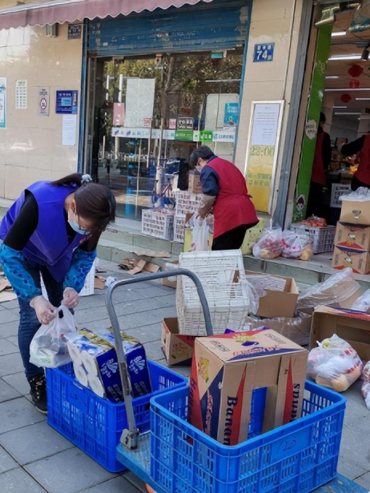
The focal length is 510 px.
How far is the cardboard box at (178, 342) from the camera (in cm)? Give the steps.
Edge pixels: (175, 317), (175, 365)
True span: about 37.1 cm
Apparent span = 365 - 317 = 48 px
Depth = focal length * true span / apparent span = 510 * 37.1 / 48 = 394.2 cm
